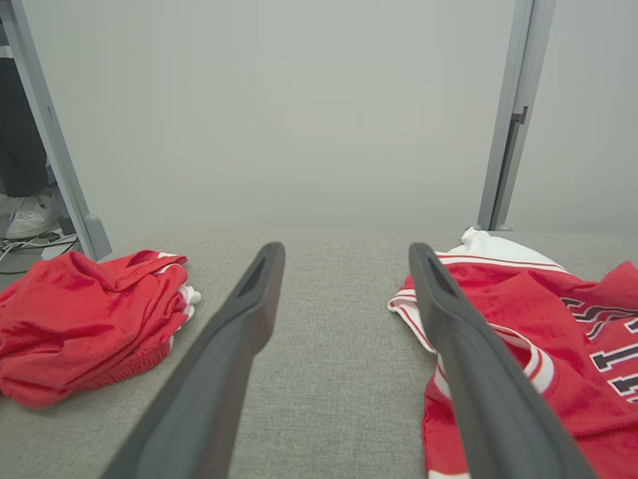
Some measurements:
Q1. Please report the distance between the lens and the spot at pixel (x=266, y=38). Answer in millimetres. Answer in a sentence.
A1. It's 621 millimeters away.

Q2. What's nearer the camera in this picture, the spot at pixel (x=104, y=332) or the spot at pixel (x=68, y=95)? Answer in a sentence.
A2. It looks like the spot at pixel (x=104, y=332) is nearer.

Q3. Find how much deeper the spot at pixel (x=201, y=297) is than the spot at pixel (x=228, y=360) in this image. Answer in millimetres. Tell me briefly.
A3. Around 266 millimeters, I think.

